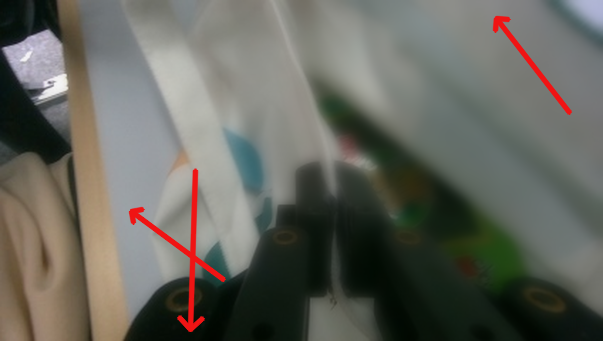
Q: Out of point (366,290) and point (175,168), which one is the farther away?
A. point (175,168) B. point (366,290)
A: A
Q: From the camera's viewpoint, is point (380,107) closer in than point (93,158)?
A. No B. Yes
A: B
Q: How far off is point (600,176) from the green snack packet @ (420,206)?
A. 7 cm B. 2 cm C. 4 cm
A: A
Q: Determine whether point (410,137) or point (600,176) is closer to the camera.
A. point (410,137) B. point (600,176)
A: B
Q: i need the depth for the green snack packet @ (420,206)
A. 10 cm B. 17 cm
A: B
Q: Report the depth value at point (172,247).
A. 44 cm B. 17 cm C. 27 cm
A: B
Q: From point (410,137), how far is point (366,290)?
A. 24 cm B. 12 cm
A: B
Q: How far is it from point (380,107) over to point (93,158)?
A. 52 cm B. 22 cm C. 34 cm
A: B
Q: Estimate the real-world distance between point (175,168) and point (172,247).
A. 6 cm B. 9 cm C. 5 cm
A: C
